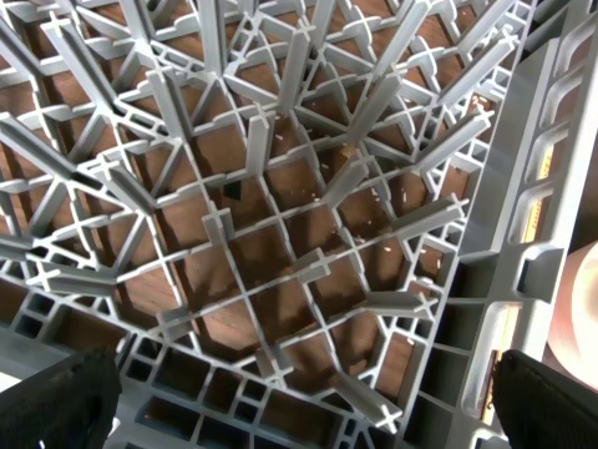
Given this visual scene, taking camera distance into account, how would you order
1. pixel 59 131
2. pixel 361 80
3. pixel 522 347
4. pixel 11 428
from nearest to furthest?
pixel 11 428
pixel 522 347
pixel 59 131
pixel 361 80

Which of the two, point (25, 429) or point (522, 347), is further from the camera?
point (522, 347)

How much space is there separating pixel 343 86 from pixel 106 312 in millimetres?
218

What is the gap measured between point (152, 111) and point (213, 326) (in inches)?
5.91

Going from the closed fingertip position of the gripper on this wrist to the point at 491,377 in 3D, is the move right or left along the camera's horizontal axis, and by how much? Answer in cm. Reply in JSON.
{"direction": "right", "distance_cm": 10.3}

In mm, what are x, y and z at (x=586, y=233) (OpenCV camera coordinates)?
(225, 7, 310)

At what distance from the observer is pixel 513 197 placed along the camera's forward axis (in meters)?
0.251

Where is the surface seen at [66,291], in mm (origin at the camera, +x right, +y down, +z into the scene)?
(-107, 31, 187)

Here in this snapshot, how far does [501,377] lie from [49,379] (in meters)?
0.095

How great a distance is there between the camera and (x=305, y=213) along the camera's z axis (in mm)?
283

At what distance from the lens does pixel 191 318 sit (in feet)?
0.823

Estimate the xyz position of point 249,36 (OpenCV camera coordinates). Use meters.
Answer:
(-0.035, -0.133, 0.287)

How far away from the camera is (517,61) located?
1.040ft

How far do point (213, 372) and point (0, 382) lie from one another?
0.112 m

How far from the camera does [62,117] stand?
0.264m

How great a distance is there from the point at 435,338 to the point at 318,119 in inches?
6.82

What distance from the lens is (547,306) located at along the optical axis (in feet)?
0.623

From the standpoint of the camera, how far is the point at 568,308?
0.238 metres

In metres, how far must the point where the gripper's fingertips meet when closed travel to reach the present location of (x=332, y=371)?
0.187

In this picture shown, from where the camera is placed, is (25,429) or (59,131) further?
(59,131)

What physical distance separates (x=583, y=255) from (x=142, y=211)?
10.89 inches

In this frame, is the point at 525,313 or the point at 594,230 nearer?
the point at 525,313

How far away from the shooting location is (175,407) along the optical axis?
25.0cm

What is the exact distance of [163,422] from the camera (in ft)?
0.807

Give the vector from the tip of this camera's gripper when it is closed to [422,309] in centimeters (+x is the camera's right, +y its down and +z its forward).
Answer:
(6.9, 1.4, 13.0)

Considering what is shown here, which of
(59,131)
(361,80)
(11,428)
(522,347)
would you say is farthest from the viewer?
(361,80)

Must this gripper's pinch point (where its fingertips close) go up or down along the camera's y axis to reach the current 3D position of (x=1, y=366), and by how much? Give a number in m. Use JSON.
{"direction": "down", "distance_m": 0.033}
